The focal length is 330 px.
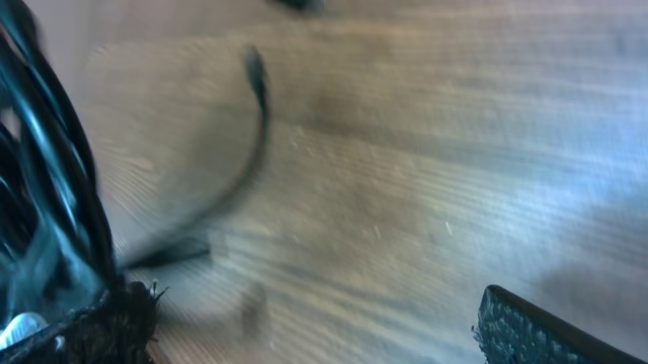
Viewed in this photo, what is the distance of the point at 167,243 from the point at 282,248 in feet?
0.63

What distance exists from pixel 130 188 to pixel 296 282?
1.149ft

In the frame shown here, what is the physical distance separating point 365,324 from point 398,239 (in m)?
0.06

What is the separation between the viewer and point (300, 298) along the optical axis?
9.08 inches

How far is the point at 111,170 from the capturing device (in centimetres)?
53.1

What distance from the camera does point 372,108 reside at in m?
0.21

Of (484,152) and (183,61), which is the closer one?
(484,152)

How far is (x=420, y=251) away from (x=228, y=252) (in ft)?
0.59

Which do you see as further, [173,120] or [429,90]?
[173,120]

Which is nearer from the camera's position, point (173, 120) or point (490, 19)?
point (490, 19)

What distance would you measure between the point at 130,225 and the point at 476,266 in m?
0.45

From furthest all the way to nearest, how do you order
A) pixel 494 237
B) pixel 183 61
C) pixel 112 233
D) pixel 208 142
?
pixel 112 233 → pixel 183 61 → pixel 208 142 → pixel 494 237

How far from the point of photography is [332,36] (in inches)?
9.33

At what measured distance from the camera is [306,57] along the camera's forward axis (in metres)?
0.25

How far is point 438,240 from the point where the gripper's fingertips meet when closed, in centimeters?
9.8

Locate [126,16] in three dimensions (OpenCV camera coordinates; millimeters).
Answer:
(-344, -288, 572)

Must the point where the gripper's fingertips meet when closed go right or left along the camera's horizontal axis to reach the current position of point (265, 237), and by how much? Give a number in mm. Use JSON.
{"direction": "left", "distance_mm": 44}

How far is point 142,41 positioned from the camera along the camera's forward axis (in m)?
0.50

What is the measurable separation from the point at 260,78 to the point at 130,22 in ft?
1.39

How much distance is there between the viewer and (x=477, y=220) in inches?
6.31

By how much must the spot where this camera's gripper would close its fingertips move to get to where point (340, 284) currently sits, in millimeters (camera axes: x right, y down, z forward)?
(12, 32, 114)

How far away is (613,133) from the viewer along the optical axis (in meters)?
0.13

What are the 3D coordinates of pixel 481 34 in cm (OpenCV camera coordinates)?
(8.3, -7.5, 16.8)

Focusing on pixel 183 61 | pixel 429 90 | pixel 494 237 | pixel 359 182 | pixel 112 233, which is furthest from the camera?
pixel 112 233

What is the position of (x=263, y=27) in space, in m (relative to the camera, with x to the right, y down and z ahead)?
(-0.052, -0.137, 0.294)

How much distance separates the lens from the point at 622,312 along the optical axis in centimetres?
12.4

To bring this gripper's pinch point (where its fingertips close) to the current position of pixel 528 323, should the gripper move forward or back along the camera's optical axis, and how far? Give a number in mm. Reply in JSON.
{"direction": "back", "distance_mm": 20}
